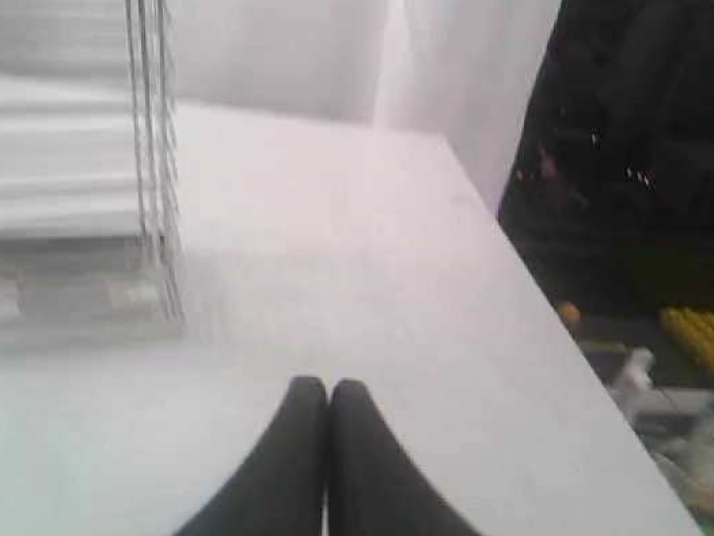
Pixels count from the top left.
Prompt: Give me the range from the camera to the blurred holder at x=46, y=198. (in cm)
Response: It's 51.7cm away.

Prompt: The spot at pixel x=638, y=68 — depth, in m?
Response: 1.604m.

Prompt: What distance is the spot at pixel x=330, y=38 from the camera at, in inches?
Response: Somewhere near 28.6in.

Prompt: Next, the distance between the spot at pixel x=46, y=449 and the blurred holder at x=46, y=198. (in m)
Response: My estimate is 0.257m.

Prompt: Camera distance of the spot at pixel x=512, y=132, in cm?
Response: Roughly 82.7cm.

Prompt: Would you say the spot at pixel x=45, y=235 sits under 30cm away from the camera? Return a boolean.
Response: False

